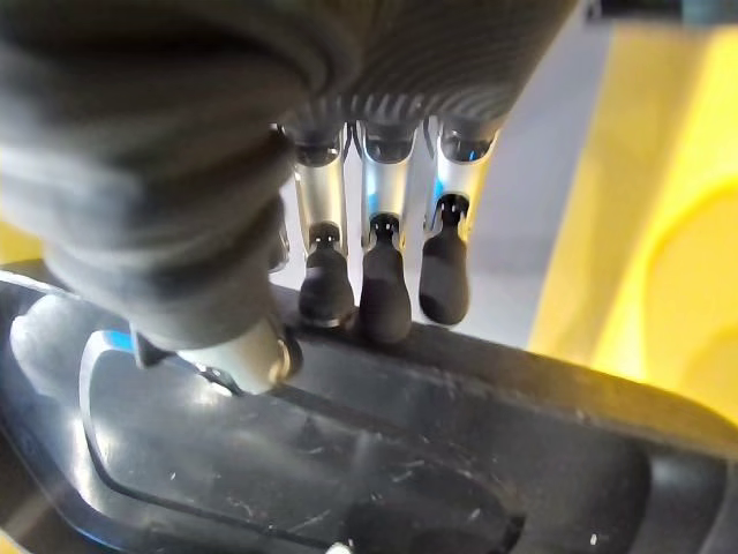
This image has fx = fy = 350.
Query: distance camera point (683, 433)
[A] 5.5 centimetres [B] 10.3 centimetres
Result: B
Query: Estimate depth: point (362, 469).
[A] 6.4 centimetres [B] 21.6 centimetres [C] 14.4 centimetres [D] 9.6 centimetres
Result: C
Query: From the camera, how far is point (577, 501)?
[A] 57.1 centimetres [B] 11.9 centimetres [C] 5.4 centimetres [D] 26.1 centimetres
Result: B
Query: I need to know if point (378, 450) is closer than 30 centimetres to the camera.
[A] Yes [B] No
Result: A
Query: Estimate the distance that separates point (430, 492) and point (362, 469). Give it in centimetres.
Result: 2.8 centimetres.
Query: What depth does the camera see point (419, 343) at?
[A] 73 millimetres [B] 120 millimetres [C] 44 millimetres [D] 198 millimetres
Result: B
